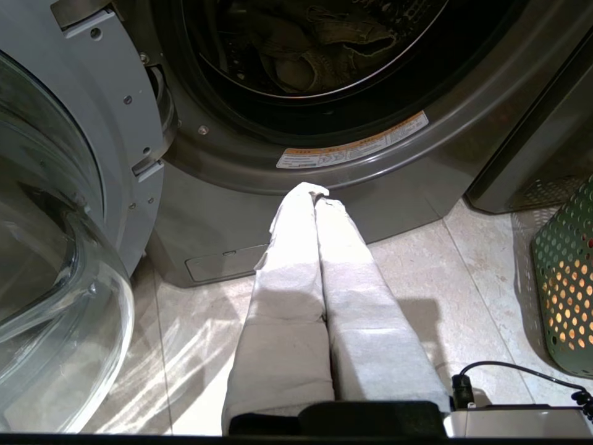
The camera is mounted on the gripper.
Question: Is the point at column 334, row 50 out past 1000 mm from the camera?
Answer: no

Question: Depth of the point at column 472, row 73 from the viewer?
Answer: approximately 576 mm

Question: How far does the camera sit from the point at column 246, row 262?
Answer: approximately 781 mm

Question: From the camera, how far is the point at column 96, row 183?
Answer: approximately 355 mm

